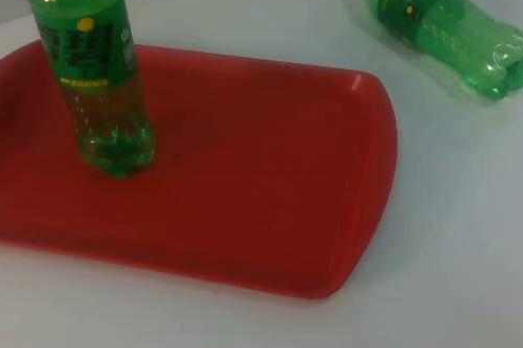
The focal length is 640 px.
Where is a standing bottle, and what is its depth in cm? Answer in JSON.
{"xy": [93, 78], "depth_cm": 46.6}
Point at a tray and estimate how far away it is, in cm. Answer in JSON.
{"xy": [262, 184], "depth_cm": 53.4}
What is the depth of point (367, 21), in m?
0.681
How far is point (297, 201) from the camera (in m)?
0.519
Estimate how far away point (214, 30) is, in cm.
68.1
